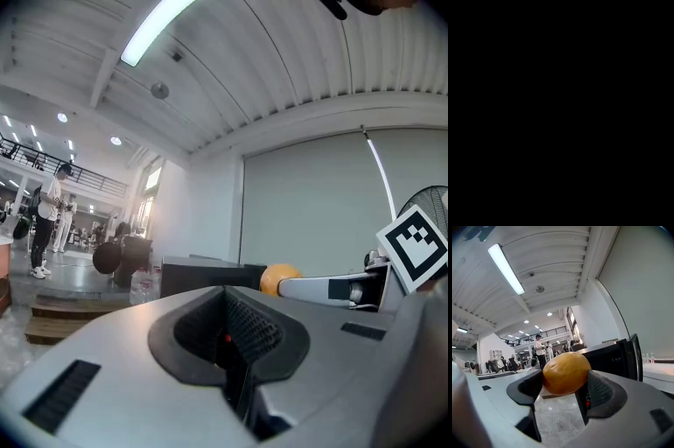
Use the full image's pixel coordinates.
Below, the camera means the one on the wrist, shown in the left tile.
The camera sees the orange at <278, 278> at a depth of 0.18 metres.
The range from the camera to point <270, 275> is 0.18 metres.
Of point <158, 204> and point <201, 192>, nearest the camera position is point <201, 192>.
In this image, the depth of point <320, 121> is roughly 1.23 metres.
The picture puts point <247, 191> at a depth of 1.95 metres.
